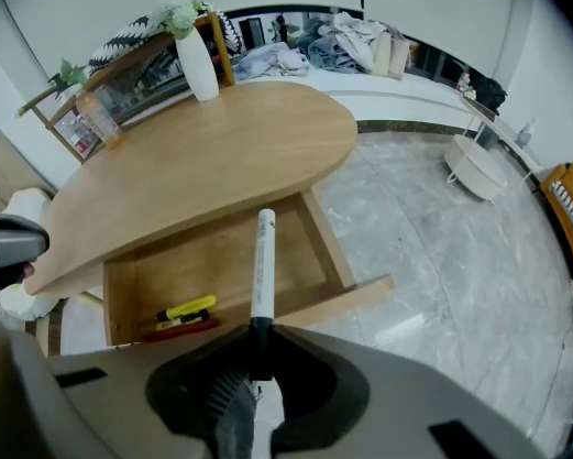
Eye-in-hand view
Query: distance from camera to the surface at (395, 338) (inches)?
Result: 18.4 in
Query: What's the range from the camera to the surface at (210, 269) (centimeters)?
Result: 24.5 cm
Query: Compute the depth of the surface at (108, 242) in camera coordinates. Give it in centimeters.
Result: 14.9 cm
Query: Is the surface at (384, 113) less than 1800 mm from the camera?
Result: yes
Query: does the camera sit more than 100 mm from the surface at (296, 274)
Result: yes
